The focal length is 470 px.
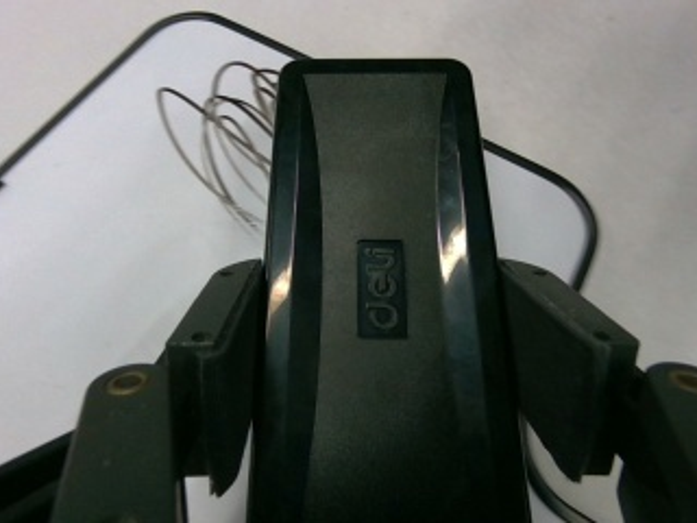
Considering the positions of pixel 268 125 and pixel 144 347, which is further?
pixel 268 125

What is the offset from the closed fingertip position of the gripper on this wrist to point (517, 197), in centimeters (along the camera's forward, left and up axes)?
(2.4, -4.2, 2.6)

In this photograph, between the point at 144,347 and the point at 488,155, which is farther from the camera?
the point at 488,155

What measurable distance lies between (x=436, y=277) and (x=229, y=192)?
0.253 feet

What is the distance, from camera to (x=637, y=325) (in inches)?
5.01

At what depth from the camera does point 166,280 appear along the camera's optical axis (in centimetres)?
12.9

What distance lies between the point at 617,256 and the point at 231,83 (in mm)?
131

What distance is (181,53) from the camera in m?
0.16

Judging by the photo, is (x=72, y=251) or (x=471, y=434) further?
(x=72, y=251)

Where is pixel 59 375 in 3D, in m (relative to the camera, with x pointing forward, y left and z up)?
(0.118, 0.074, -0.029)

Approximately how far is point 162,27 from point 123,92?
3.2 centimetres

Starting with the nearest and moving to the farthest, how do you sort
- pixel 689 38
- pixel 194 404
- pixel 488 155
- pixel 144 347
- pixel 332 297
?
pixel 194 404 → pixel 332 297 → pixel 144 347 → pixel 488 155 → pixel 689 38

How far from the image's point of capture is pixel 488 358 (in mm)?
81

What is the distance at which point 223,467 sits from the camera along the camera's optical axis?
0.07 meters

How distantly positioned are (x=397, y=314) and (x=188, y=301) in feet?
0.22

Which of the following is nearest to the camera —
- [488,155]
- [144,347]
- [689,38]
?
[144,347]

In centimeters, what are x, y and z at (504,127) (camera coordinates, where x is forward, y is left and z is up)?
(15.4, -5.0, 4.3)

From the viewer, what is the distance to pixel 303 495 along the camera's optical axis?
0.236ft

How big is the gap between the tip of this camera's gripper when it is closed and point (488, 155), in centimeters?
6.1

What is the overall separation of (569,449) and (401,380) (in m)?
0.03

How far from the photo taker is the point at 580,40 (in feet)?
0.56

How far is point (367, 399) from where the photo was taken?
7.8 cm

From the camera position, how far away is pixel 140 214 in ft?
0.45

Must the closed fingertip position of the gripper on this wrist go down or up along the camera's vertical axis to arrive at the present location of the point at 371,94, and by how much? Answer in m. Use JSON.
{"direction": "up", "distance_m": 0.044}

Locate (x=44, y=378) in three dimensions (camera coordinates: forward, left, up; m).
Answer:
(0.118, 0.077, -0.030)

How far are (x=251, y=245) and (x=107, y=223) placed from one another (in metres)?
0.04

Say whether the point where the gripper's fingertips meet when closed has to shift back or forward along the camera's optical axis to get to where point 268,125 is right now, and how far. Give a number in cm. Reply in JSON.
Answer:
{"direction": "forward", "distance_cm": 3.5}
